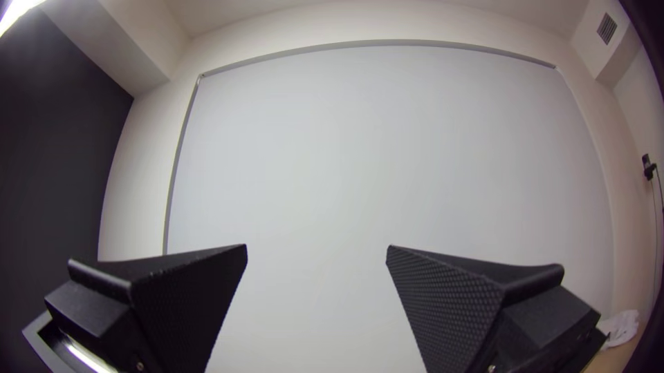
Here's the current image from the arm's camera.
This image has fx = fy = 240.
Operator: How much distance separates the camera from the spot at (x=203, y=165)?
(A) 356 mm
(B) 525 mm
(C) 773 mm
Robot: C
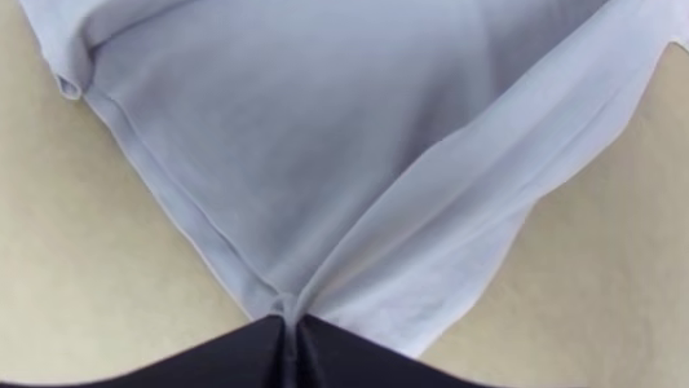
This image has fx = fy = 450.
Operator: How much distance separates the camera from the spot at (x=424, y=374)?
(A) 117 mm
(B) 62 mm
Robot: B
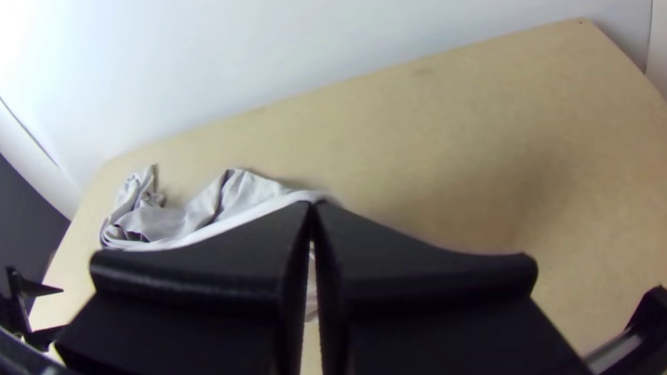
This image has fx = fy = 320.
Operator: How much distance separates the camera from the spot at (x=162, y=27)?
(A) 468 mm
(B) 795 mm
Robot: A
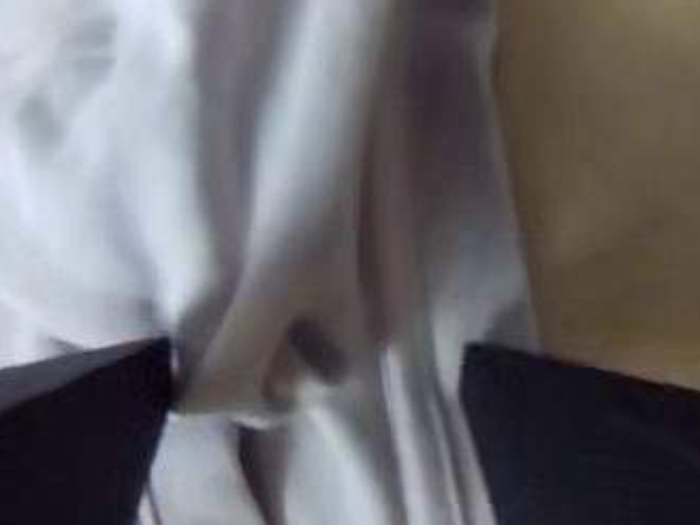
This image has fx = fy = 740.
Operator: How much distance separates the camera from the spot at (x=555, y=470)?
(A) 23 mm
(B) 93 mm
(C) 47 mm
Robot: B
